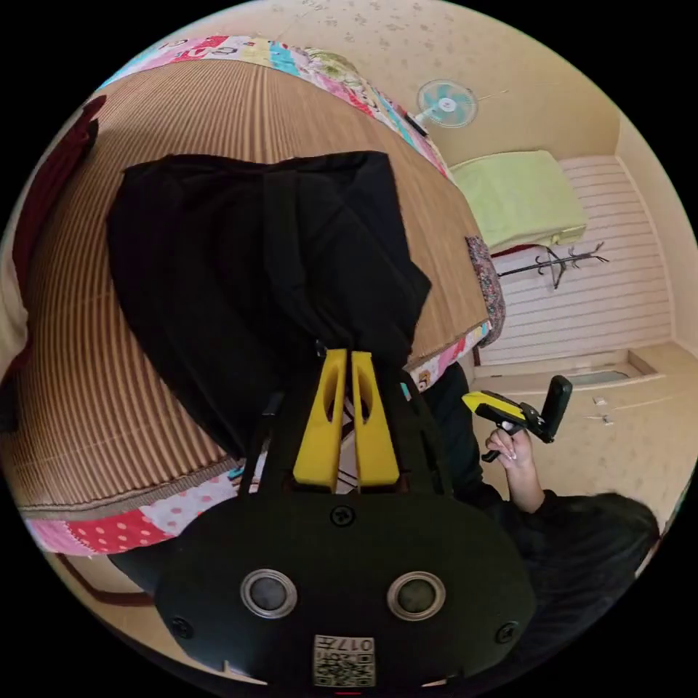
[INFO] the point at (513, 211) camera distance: 1.28 metres
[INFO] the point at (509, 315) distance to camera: 2.03 metres
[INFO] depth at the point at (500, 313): 0.88 metres
